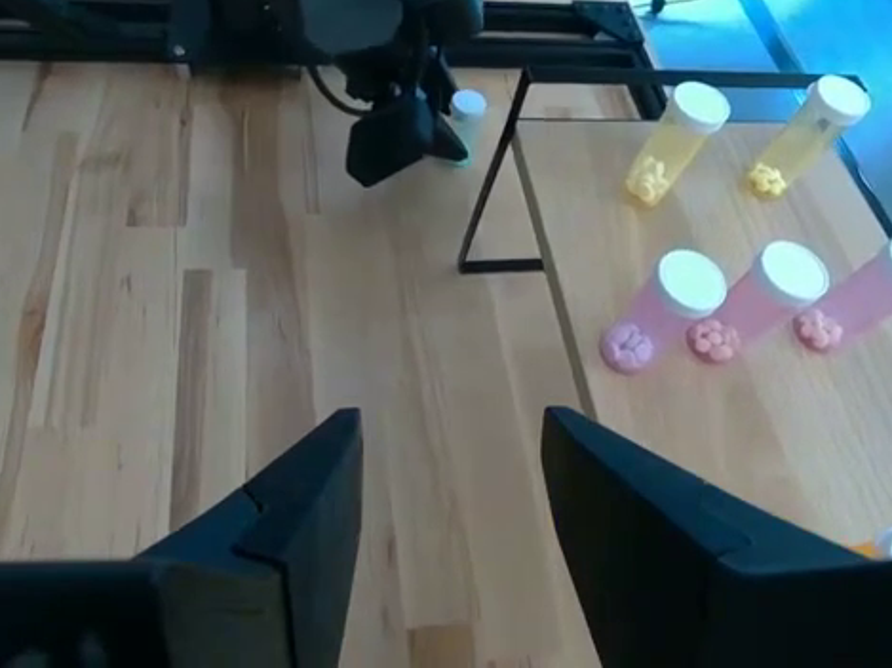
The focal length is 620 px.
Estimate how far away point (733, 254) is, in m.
0.31
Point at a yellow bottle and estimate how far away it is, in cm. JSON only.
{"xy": [698, 107], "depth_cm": 27.5}
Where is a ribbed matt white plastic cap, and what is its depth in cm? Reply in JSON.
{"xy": [792, 275], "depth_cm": 23.2}
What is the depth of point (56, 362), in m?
0.39
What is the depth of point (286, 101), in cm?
53.0
